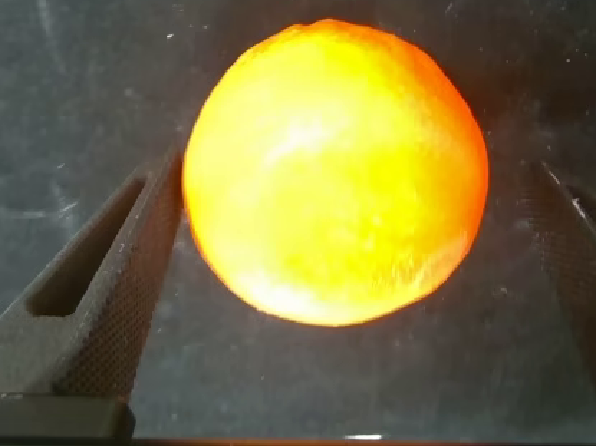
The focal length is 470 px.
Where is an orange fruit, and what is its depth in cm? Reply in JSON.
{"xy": [336, 174], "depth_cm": 9.5}
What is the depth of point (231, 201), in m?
0.100
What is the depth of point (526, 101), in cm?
13.7
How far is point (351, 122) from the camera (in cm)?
9.3
